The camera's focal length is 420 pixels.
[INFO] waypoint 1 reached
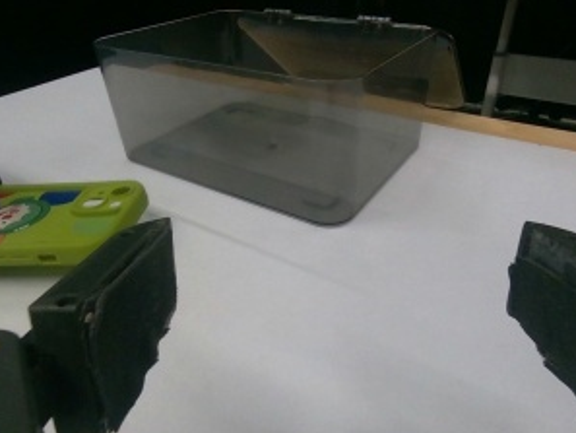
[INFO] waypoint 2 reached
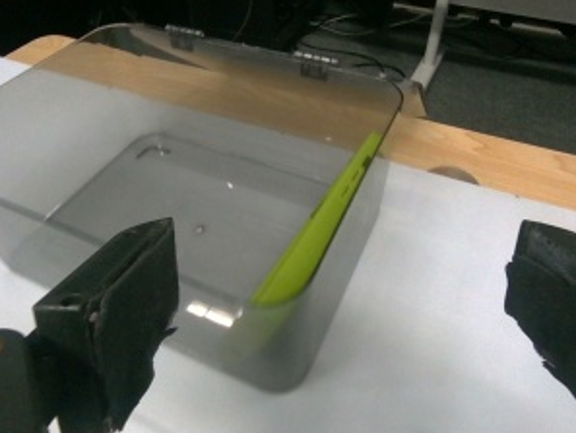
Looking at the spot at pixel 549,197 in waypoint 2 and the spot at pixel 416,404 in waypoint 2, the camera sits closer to the spot at pixel 416,404 in waypoint 2.
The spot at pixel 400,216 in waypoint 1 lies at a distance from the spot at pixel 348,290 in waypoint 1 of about 3.2 inches.
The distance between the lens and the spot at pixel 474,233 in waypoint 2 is 11.6 inches.
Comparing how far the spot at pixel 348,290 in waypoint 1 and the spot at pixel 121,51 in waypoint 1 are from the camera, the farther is the spot at pixel 121,51 in waypoint 1.
